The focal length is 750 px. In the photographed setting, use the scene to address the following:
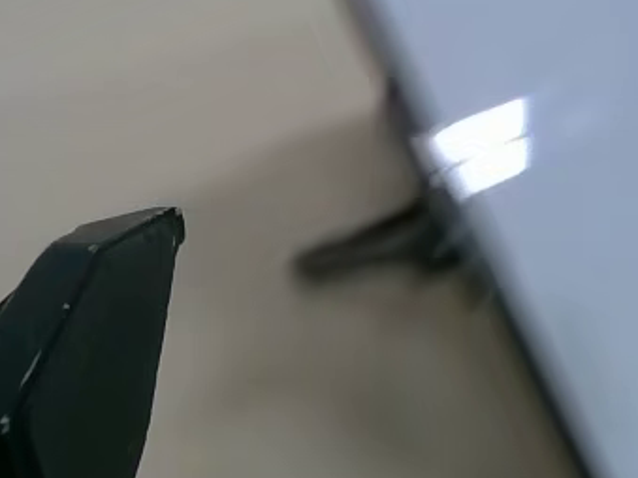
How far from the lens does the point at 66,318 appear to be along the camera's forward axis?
6.9 cm

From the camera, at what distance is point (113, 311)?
3.12 inches

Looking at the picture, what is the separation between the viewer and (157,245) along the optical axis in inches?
3.73

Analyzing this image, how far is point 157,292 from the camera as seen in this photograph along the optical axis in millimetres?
95

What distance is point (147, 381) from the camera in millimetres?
92

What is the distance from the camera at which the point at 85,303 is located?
72 mm

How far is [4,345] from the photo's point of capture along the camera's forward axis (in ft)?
0.22
